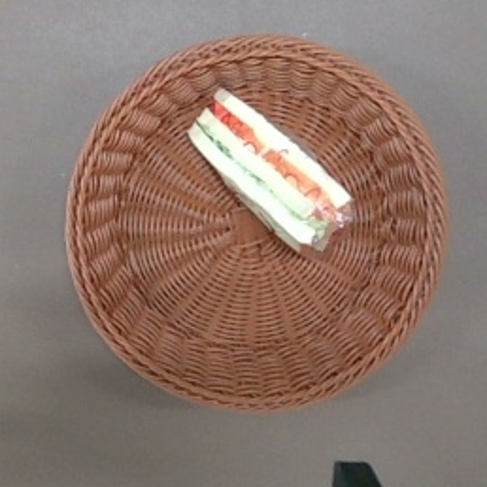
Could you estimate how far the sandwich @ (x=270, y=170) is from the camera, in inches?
around 20.5 in
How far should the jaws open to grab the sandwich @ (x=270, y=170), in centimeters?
around 5.5 cm
